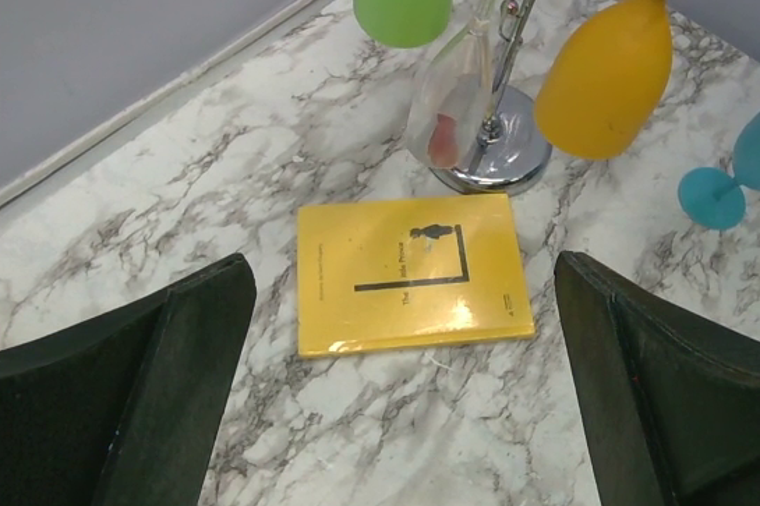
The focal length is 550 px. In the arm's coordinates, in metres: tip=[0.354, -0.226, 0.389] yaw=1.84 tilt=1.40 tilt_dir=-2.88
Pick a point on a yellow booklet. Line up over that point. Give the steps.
Yellow booklet: at (412, 272)
Spot straight below the gripper: (392, 435)
Offset right in the image ≈ 0.015 m
Offset up in the image ≈ 0.143 m
Image right, in the arm's axes = (cos(yaw), sin(yaw)) = (cos(1.84), sin(1.84)) = (-0.266, 0.964)
Image up, in the arm's axes = (-sin(yaw), cos(yaw)) = (-0.964, -0.266)
Move = offset right * image right + offset up * image up = 0.015 * (-0.266, 0.964) + 0.143 * (-0.964, -0.266) = (-0.142, -0.024) m
New position = tip + move = (0.354, -0.226) + (-0.142, -0.024) = (0.212, -0.250) m
Distance to move = sqrt((-0.142)^2 + (-0.024)^2) = 0.144 m
Lined up before moving (within 0.02 m)? 0.144 >= 0.02, so no
